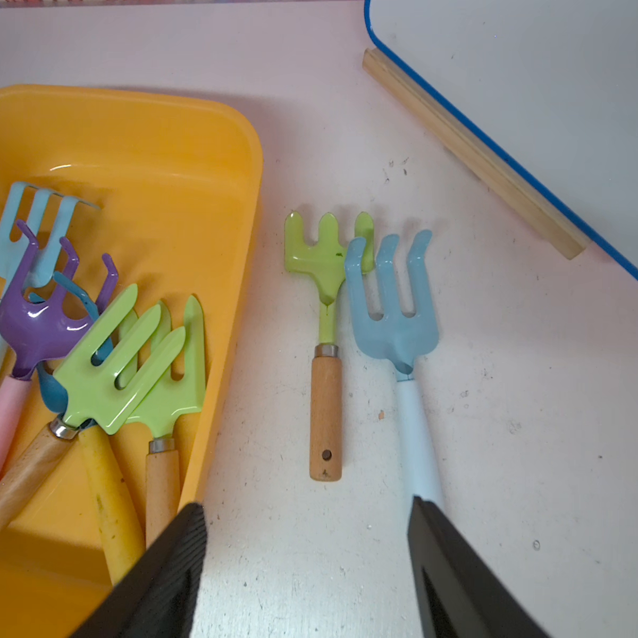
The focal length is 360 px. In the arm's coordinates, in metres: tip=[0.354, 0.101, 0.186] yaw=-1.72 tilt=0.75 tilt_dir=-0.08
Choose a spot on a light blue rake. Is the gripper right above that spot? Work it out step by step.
Light blue rake: at (393, 320)
Where the gripper would land: (329, 465)
Offset right in the picture ≈ 0.049 m
Offset up in the picture ≈ 0.097 m
Picture right, in the arm's axes = (cos(yaw), sin(yaw)) = (cos(-1.72), sin(-1.72)) = (-0.149, -0.989)
Picture up, in the arm's axes = (-sin(yaw), cos(yaw)) = (0.989, -0.149)
Move = offset right × picture right + offset up × picture up = 0.049 × (-0.149, -0.989) + 0.097 × (0.989, -0.149) = (0.089, -0.063) m
Target = tip + move = (0.354, 0.101) + (0.089, -0.063) = (0.443, 0.038) m
Length of the move = √(0.089² + (-0.063)²) = 0.109 m
Lined up (within 0.02 m)? 0.109 ≥ 0.02, so no
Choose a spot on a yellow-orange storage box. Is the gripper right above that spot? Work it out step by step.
Yellow-orange storage box: at (95, 96)
Where the gripper would land: (329, 465)
Offset right in the picture ≈ -0.176 m
Offset up in the picture ≈ 0.249 m
Picture right, in the arm's axes = (cos(yaw), sin(yaw)) = (cos(-1.72), sin(-1.72)) = (-0.149, -0.989)
Picture up, in the arm's axes = (-sin(yaw), cos(yaw)) = (0.989, -0.149)
Move = offset right × picture right + offset up × picture up = -0.176 × (-0.149, -0.989) + 0.249 × (0.989, -0.149) = (0.272, 0.137) m
Target = tip + move = (0.354, 0.101) + (0.272, 0.137) = (0.626, 0.238) m
Length of the move = √(0.272² + 0.137²) = 0.305 m
Lined up (within 0.02 m)? 0.305 ≥ 0.02, so no
